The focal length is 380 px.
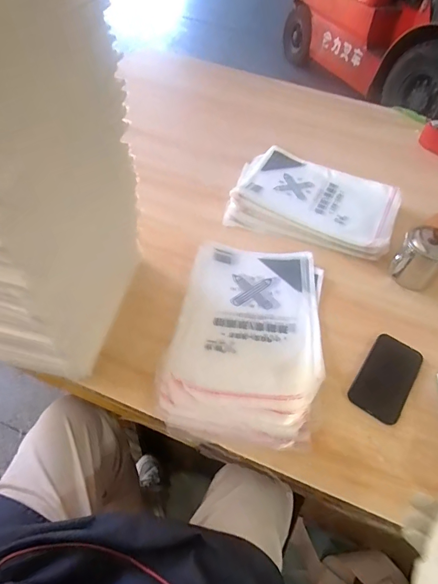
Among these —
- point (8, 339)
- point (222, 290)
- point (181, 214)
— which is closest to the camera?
point (8, 339)

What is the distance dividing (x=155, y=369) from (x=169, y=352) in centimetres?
3.4

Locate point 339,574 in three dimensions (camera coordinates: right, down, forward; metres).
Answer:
(0.326, 0.763, 1.035)

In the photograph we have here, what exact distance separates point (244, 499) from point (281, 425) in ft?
0.461

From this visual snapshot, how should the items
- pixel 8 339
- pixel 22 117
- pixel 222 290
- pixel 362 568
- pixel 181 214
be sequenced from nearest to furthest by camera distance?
pixel 22 117
pixel 8 339
pixel 222 290
pixel 181 214
pixel 362 568

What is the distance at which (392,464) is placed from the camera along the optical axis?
51.8 centimetres

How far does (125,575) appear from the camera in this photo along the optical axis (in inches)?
18.94

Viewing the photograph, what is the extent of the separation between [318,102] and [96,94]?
2.767ft

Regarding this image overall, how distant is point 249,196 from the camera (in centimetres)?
80.0

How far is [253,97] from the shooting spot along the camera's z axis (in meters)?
1.034

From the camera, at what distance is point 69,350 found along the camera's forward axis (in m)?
0.473

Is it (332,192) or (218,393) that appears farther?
(332,192)

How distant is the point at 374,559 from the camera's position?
1015 millimetres

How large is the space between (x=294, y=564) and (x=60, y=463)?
80.0 cm

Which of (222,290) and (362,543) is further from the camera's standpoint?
(362,543)

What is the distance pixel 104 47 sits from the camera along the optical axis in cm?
38.9

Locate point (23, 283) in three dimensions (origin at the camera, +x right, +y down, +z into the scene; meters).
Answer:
(-0.174, -0.008, 0.341)

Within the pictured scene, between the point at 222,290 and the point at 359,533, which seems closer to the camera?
the point at 222,290

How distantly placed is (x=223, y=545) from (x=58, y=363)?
319 mm

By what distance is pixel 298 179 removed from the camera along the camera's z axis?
0.859m

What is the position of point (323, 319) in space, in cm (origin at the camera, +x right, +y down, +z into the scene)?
(18.2, 4.8, 66.9)

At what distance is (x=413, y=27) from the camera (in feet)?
6.960

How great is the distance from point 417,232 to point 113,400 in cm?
60.4
